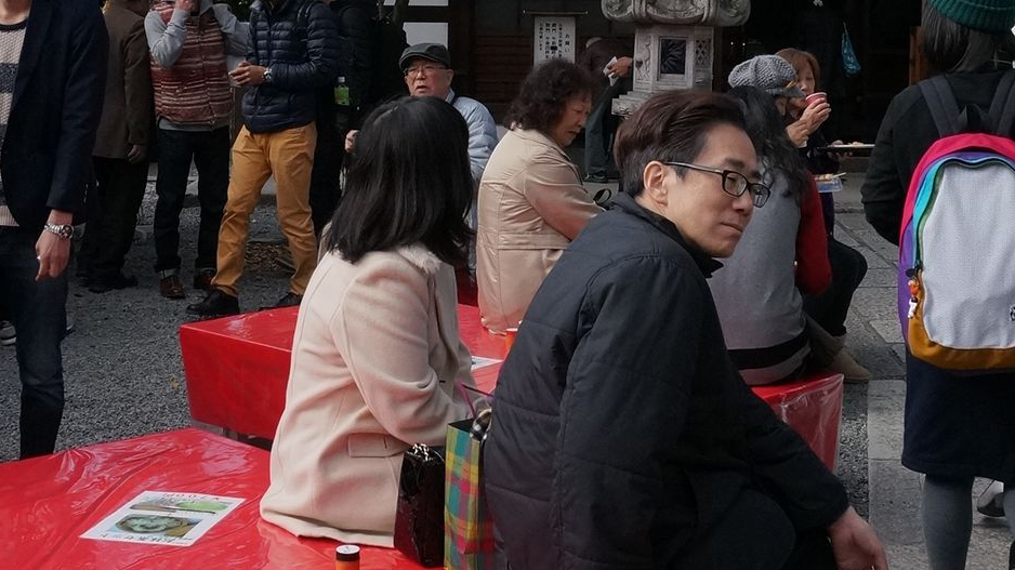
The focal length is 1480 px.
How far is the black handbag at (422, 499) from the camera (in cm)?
298.2
